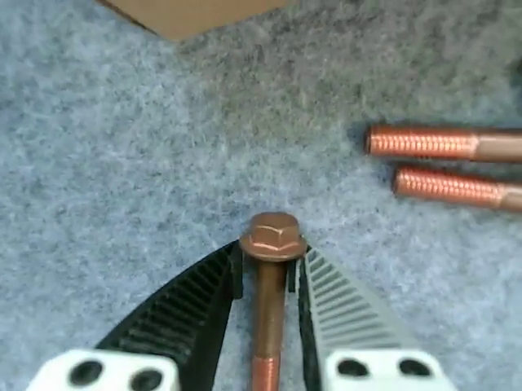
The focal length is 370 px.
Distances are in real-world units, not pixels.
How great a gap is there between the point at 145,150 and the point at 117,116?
1.3cm

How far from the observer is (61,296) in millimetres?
129

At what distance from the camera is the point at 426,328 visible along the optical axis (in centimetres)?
12.1

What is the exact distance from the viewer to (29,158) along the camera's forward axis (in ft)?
0.388

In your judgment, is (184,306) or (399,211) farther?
(399,211)

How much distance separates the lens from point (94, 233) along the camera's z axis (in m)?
0.122

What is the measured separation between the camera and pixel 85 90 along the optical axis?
11.3 cm

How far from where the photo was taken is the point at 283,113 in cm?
11.0

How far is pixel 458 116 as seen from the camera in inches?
4.18

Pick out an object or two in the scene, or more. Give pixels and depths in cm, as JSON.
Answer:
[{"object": "copper hex-head bolt", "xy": [269, 304], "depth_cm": 11.3}]

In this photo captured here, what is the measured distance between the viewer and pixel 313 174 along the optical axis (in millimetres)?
113

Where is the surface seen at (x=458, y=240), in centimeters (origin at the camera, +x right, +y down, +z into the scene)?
(6.1, 1.4, 11.4)

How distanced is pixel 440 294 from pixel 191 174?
8.8cm

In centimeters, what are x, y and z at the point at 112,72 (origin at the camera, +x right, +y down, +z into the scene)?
(-4.5, -3.7, 11.1)

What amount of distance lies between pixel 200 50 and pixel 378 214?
2.87 inches

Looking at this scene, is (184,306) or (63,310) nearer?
(184,306)

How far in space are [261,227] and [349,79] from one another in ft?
0.164
